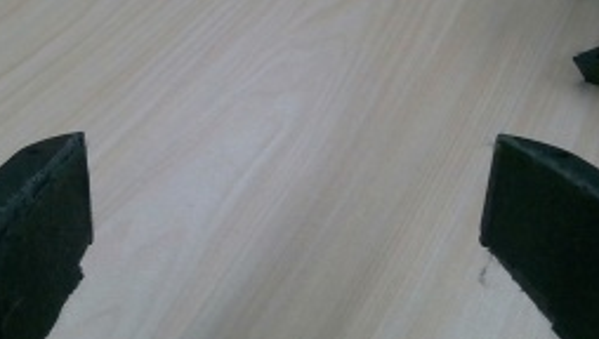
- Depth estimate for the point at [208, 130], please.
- 24.9 cm
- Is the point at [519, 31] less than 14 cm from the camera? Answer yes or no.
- No
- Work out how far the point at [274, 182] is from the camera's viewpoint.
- 23.9 cm
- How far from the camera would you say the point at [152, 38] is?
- 27.5 cm
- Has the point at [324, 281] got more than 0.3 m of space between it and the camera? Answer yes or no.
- No
